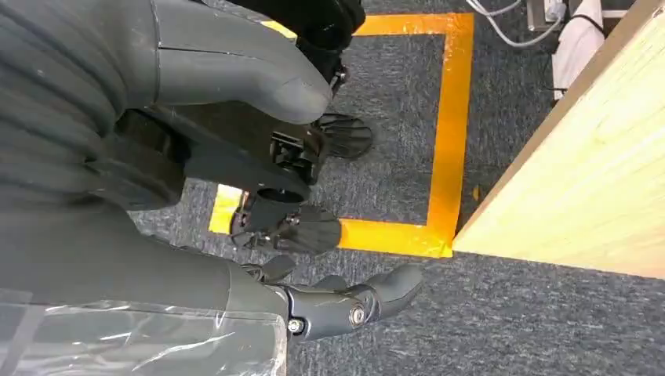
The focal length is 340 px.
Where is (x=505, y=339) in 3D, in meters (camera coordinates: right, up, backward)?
(0.302, -0.262, -0.590)

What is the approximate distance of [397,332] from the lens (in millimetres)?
625

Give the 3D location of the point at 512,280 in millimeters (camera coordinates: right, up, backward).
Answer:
(326, -164, -613)

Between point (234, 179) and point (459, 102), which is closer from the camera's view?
point (234, 179)

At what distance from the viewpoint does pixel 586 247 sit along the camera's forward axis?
457 millimetres

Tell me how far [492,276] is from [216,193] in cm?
60.0

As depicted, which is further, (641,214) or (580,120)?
(641,214)

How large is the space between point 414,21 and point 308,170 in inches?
25.33

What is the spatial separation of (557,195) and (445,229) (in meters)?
0.378

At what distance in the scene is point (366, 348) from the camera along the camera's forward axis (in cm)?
62.6

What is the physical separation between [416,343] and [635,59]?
23.00 inches

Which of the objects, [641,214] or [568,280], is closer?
[641,214]

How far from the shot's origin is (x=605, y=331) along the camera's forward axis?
568 mm

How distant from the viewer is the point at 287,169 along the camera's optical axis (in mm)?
308

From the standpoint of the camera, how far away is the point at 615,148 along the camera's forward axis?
20.1 centimetres

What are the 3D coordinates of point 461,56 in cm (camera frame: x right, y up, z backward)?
(28.6, 29.7, -75.1)

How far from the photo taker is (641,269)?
0.527m

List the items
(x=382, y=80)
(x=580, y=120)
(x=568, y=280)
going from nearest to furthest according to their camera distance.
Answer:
(x=580, y=120) < (x=568, y=280) < (x=382, y=80)

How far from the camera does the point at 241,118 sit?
252 millimetres

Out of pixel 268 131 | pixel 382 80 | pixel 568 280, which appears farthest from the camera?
pixel 382 80

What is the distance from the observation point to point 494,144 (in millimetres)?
689

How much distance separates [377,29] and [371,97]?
7.20 inches
